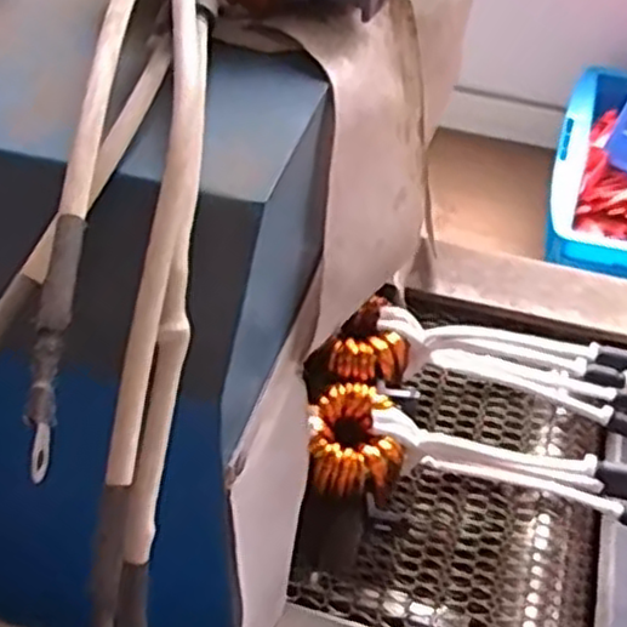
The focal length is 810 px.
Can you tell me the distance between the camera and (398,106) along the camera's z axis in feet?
1.258

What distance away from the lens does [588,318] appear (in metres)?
0.690

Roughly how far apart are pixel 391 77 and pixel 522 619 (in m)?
0.362

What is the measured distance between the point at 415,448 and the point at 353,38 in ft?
0.996

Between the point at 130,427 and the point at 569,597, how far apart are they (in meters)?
0.426

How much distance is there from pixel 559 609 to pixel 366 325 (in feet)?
0.795

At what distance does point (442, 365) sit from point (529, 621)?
0.676ft

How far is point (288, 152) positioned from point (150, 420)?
109 millimetres

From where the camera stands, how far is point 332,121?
33.3 centimetres

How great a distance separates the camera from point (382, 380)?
1.962ft

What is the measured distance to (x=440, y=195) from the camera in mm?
1191

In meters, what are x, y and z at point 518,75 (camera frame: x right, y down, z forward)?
(0.298, -0.344, 1.195)

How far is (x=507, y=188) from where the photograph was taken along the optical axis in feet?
4.072

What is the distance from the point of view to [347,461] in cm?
53.5

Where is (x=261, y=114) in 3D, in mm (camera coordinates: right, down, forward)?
(-20, -75, 309)

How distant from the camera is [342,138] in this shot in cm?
34.2

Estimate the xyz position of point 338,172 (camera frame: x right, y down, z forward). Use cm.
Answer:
(1.1, -5.9, 34.5)

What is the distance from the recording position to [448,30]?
450 mm
